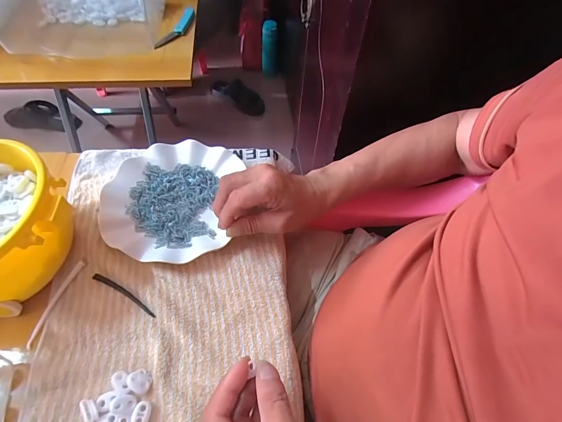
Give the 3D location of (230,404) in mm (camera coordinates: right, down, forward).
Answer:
(-37, 141, 234)

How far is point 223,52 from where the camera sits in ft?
4.843

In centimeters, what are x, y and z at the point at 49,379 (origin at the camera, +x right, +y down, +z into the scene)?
(-21.9, 16.0, 30.4)

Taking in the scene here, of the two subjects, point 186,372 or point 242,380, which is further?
point 186,372

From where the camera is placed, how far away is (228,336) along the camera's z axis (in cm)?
33.7

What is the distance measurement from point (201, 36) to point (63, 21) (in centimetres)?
71.1

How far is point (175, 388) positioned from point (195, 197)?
218 mm

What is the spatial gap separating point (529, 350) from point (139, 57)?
69.2 centimetres

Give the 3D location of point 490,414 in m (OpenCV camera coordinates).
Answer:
(0.128, 0.125, 0.197)

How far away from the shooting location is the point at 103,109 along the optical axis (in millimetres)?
1145

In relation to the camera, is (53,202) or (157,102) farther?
(157,102)

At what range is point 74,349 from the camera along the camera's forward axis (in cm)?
32.1

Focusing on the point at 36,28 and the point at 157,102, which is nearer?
the point at 36,28

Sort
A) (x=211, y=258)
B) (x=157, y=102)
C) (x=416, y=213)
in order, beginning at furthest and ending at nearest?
(x=157, y=102) → (x=416, y=213) → (x=211, y=258)

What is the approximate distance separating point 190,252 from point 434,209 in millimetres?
339

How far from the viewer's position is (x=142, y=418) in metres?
0.288

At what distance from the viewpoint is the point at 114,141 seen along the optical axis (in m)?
1.251

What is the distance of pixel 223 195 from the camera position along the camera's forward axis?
374 mm

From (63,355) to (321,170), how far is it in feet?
1.130

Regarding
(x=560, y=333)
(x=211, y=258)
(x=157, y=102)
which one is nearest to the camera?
(x=560, y=333)

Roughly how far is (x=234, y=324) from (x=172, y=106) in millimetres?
1019

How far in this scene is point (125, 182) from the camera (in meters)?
0.423

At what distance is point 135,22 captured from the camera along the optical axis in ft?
2.252
